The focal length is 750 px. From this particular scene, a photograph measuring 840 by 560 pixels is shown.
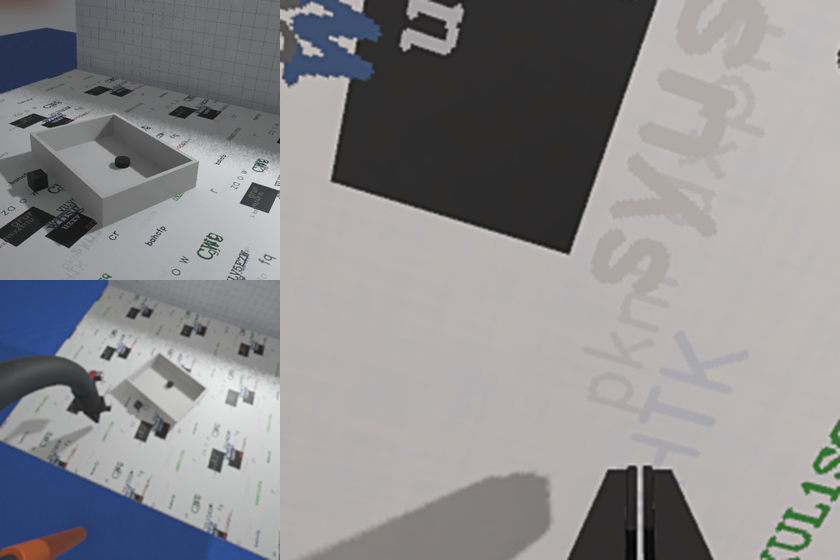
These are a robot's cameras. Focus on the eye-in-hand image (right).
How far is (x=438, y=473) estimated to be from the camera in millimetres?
166

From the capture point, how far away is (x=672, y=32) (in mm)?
122

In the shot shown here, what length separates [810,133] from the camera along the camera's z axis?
0.127 meters

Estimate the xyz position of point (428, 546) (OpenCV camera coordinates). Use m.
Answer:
(-0.030, 0.061, 0.175)

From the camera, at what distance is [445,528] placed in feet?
0.567

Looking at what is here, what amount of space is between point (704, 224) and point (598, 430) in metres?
0.051

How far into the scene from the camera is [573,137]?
13.1 centimetres

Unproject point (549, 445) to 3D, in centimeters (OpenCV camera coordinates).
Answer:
(-0.2, 3.5, 16.1)

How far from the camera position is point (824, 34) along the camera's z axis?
12.0 centimetres

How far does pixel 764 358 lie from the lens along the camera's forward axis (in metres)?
0.148

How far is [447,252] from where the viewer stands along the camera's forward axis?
0.466 feet

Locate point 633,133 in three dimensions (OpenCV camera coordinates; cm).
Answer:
(1.3, -2.6, 13.0)

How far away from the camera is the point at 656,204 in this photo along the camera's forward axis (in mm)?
135
